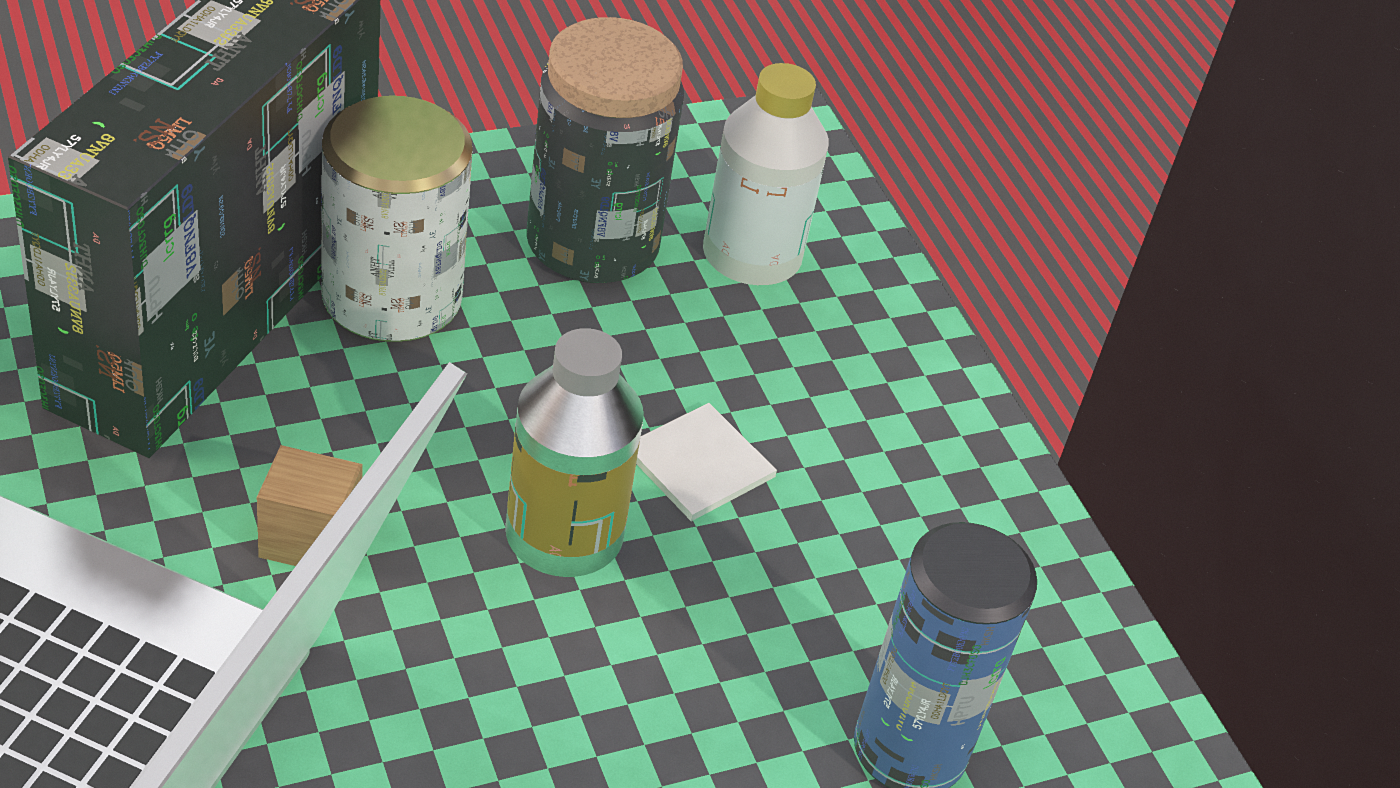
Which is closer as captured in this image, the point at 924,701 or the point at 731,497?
the point at 924,701

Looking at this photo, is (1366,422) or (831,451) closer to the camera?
(831,451)

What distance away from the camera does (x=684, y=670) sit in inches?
37.63

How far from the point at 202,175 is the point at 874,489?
0.366 m

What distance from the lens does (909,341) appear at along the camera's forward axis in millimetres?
1130

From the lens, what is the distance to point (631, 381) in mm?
1081

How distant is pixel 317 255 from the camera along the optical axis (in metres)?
1.087

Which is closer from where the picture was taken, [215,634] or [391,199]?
[215,634]

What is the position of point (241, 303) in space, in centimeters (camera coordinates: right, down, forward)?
(-22.8, -4.5, 102.5)

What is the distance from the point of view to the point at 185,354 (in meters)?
0.991

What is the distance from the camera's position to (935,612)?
0.836 metres

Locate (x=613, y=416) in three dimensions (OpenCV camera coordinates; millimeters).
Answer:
(-39, 10, 925)

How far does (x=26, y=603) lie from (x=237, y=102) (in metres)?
0.244

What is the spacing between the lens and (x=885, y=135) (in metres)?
2.789

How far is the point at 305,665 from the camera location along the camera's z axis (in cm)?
93.0

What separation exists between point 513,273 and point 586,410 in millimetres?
225

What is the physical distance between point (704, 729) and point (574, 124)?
0.317 m
